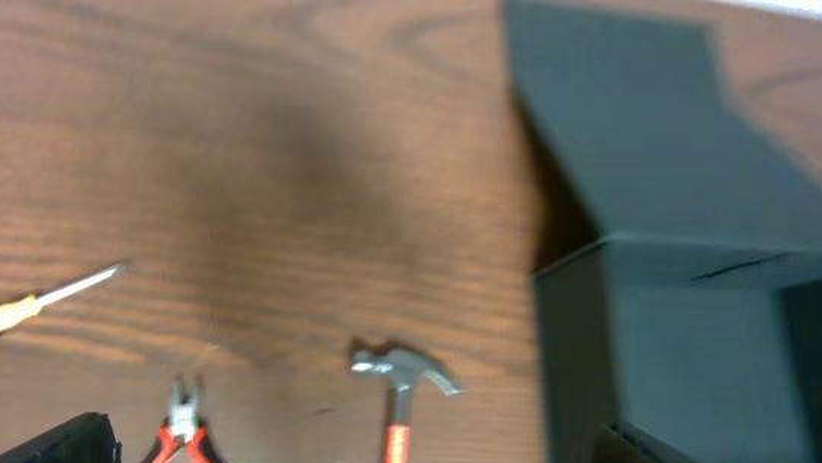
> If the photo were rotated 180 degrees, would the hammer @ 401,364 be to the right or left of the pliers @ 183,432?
left
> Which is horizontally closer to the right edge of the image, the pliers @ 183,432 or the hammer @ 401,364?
the hammer
